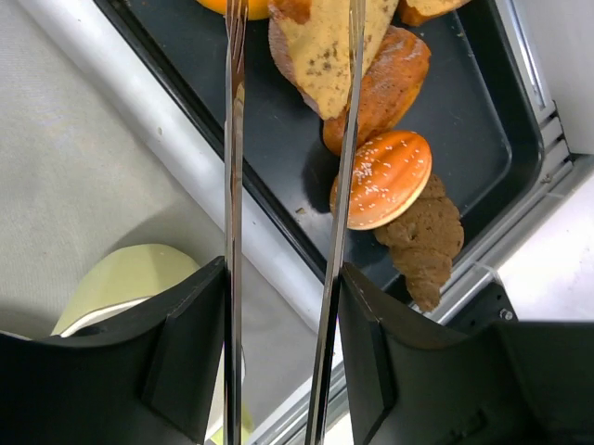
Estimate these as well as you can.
Query: Someone directly behind the camera, looking where it looks, wants to face the dark brown chunk. Should they turn right or left?
Result: right
Query: Scanning sideways across the image, starting from which edge, right or left, would the dark brown chunk turn up sooner?
Result: right
